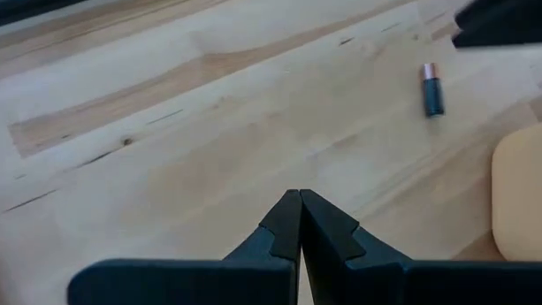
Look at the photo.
[INFO] pixel (477, 118) camera range: 267 mm.
[INFO] pixel (251, 185) camera range: 223 mm.
[INFO] pixel (236, 222) camera range: 217 mm.
[INFO] pixel (134, 34) camera range: 223 mm.
[INFO] pixel (248, 49) camera range: 237 mm.
